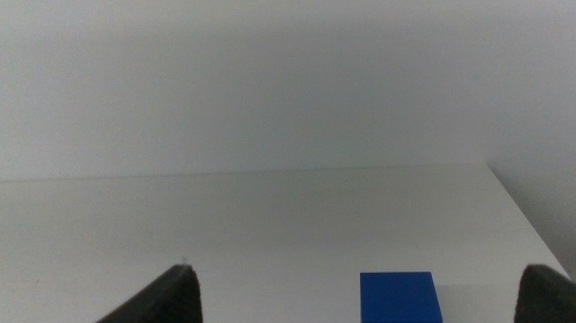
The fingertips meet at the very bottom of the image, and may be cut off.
Q: The blue cube @ (400, 320) — how far ahead of the fingertips along the approach axis?
(A) 0.297 m
(B) 0.164 m
A: (B) 0.164 m
Q: is the blue cube @ (400, 320) more right than the gripper fingers
(A) No
(B) Yes
A: (B) Yes
Q: Looking at the wrist camera feed, what's the up/down separation between the blue cube @ (400, 320) and the gripper's pointing line?
(A) up 0.123 m
(B) down 0.123 m
A: (B) down 0.123 m
